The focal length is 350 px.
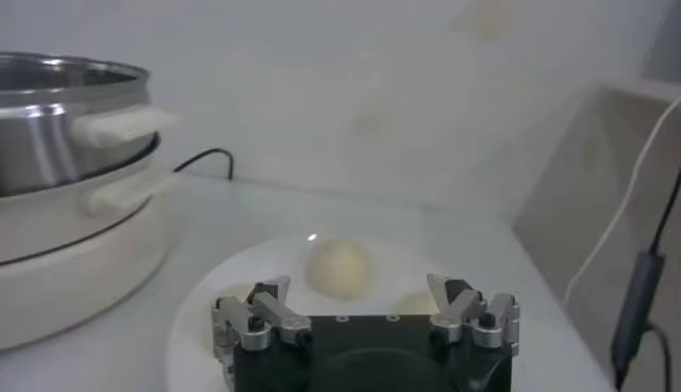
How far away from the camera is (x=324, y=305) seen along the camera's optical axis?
0.421 metres

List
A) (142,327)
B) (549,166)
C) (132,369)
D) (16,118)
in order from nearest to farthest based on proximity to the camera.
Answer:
(16,118), (132,369), (142,327), (549,166)

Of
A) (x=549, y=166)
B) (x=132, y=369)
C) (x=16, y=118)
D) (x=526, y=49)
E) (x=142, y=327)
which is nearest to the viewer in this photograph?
(x=16, y=118)

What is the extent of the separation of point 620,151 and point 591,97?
0.337 feet

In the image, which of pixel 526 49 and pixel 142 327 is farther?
pixel 526 49

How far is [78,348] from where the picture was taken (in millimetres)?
335

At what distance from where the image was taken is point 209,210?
0.615 m

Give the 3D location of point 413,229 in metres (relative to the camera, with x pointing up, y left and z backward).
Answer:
(-0.049, -0.127, -0.637)

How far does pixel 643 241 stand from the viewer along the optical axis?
0.592 meters

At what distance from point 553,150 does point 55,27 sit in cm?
85.8

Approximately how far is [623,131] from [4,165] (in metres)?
0.749

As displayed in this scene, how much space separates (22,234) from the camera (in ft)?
0.915

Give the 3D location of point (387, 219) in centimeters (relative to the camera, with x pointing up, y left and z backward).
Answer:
(-3.1, -8.1, -63.8)

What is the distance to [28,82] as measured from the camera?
417 mm

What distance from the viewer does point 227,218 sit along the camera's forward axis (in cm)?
59.9

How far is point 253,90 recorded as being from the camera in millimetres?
584

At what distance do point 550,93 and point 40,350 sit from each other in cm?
70.9

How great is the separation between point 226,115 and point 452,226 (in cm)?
44.7

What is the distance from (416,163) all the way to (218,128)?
13.75 inches

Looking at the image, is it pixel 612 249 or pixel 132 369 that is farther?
pixel 612 249

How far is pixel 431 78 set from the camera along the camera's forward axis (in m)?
0.546

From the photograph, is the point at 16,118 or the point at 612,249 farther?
the point at 612,249

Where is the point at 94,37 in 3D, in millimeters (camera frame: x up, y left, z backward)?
(279, 423, -589)
